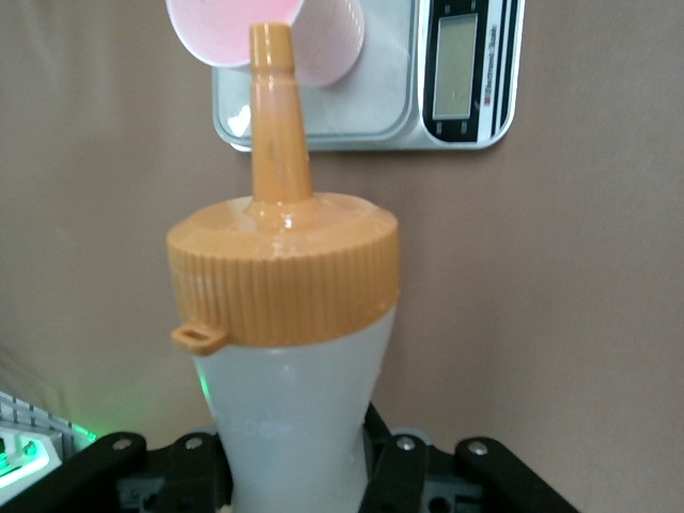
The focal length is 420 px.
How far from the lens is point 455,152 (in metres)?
0.26

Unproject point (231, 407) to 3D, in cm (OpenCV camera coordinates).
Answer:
(-2.4, 3.2, 8.9)

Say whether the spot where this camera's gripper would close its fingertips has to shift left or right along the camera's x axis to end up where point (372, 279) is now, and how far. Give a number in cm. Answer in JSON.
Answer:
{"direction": "right", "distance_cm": 2.8}

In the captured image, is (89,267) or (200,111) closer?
(200,111)

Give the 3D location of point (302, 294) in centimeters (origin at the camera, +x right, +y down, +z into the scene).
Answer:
(-0.8, 0.7, 7.7)

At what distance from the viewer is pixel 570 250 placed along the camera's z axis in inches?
9.45

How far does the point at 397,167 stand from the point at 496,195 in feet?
0.22

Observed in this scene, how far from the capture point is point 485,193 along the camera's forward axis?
256mm

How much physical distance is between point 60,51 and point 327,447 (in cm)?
49.0

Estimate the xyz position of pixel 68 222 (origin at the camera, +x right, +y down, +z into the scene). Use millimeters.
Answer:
(-297, -38, 441)

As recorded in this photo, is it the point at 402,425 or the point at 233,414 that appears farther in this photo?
the point at 402,425

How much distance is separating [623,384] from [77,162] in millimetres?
504

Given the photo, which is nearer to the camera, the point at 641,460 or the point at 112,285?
the point at 641,460

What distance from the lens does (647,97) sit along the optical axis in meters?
0.22

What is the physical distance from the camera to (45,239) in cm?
46.4

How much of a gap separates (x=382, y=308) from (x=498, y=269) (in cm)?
7.9

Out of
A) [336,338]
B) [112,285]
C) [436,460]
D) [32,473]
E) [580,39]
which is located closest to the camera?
[336,338]

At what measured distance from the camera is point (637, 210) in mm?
223

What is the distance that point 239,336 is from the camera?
7.8 cm

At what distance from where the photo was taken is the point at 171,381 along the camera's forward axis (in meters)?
0.40

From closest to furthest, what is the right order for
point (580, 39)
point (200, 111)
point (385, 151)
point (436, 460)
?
point (436, 460) → point (580, 39) → point (385, 151) → point (200, 111)

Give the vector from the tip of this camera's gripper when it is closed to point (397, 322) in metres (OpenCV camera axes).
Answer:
(0.048, -0.015, 0.128)

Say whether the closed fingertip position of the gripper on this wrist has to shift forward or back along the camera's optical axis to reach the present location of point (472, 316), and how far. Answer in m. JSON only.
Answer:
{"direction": "forward", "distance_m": 0.105}

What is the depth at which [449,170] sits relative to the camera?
26.4 cm

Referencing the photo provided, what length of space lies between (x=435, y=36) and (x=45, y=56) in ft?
1.35

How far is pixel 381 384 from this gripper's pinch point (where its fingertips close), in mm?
148

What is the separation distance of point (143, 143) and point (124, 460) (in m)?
0.34
